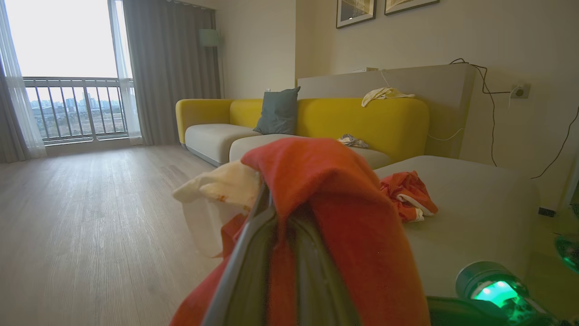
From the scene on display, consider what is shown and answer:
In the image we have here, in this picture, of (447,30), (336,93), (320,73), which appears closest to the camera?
(447,30)

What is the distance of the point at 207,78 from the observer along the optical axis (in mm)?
3453

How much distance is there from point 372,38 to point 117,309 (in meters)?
2.278

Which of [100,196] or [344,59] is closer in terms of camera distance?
[100,196]

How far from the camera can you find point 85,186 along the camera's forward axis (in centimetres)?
164.8

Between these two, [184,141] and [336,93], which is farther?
[184,141]

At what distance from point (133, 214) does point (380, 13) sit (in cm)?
226.7

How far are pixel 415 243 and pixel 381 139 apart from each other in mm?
1010

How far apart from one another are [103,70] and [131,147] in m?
1.050

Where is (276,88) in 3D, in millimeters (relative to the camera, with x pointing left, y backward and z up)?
(130, -2522, 781)

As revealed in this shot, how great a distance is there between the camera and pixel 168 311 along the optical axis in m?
0.686

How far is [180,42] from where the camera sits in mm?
3117

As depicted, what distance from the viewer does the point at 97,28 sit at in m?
2.649

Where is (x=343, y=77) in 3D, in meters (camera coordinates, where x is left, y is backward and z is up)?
(-0.451, -1.793, 0.642)

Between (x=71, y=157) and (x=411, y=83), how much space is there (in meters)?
3.424

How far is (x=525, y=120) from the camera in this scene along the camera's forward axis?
3.747ft

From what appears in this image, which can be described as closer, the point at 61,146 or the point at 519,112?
the point at 519,112

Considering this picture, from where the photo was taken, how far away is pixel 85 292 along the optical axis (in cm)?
73.8

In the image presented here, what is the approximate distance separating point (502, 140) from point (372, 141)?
73.2cm

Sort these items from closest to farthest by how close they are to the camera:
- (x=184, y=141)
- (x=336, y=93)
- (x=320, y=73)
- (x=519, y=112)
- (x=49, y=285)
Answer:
(x=49, y=285)
(x=519, y=112)
(x=336, y=93)
(x=320, y=73)
(x=184, y=141)

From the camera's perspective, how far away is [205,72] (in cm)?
341.7

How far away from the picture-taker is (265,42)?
253.1 centimetres

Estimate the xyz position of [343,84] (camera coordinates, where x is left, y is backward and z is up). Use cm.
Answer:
(-45.1, -180.8, 58.8)
